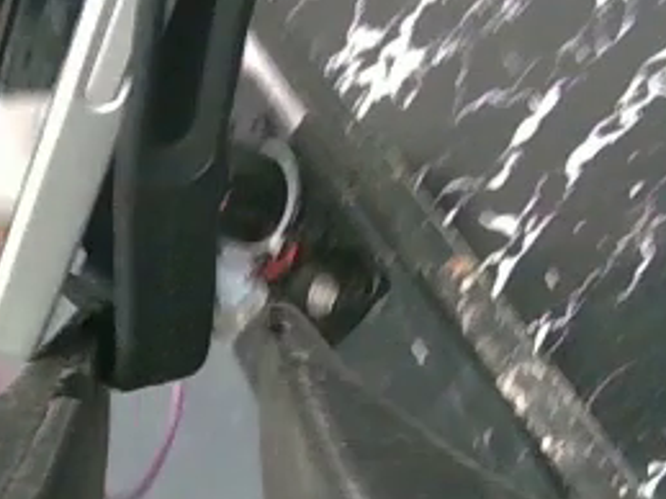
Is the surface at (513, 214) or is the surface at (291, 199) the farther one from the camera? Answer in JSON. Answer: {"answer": "surface at (291, 199)"}
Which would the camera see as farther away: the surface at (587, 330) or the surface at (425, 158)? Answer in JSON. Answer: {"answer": "surface at (425, 158)"}
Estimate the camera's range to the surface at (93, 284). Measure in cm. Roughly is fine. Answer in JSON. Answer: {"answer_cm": 11}
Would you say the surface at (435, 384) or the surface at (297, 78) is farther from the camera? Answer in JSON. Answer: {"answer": "surface at (297, 78)"}
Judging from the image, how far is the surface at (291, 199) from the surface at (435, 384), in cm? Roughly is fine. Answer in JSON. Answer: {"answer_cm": 14}
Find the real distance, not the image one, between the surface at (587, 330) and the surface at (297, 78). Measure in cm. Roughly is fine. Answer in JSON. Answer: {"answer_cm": 25}
